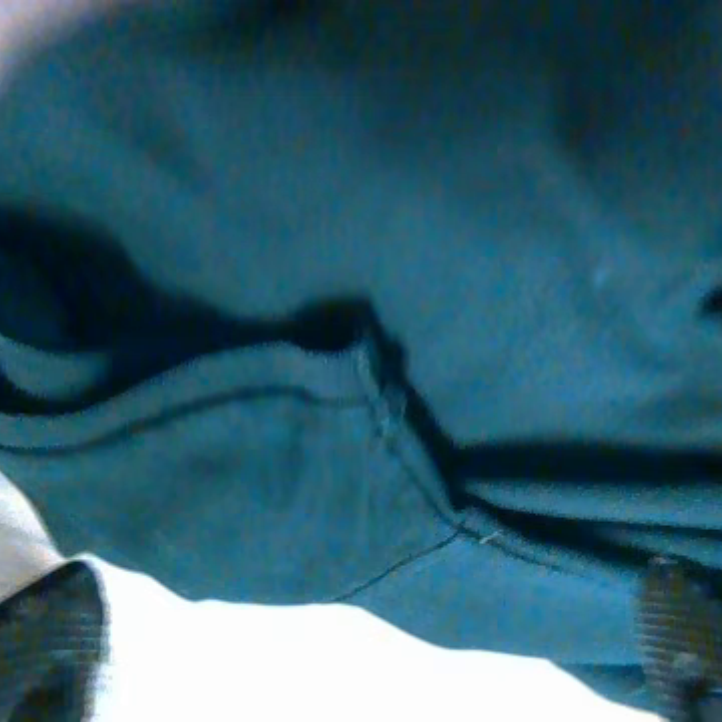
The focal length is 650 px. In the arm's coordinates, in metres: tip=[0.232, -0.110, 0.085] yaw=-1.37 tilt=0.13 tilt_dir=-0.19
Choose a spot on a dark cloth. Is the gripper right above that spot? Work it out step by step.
Dark cloth: pixel (456, 301)
Going straight down, the gripper lands at: (355, 390)
Error right in the image ≈ 0.027 m
Error up in the image ≈ 0.021 m
Image right, in the arm's axes = (cos(yaw), sin(yaw)) = (cos(-1.37), sin(-1.37)) = (0.199, -0.980)
Image up, in the arm's axes = (-sin(yaw), cos(yaw)) = (0.980, 0.199)
Move = error right × image right + error up × image up = 0.027 × (0.199, -0.980) + 0.021 × (0.980, 0.199) = (0.026, -0.022) m
New position = tip + move = (0.232, -0.110) + (0.026, -0.022) = (0.258, -0.132) m
Distance to move = √(0.026² + (-0.022)²) = 0.034 m
Lined up (within 0.02 m)? 0.034 ≥ 0.02, so no
